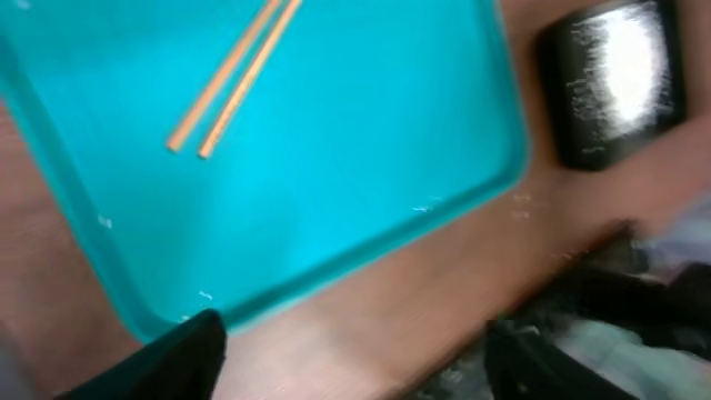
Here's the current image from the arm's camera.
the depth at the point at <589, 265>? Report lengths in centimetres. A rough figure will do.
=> Roughly 46cm.
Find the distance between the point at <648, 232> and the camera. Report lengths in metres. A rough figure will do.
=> Roughly 0.56m.
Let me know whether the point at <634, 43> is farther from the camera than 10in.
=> Yes.
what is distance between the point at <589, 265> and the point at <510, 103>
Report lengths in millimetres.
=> Roughly 236mm.
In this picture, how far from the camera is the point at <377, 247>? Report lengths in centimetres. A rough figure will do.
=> Roughly 34cm.
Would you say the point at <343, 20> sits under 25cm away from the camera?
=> No.
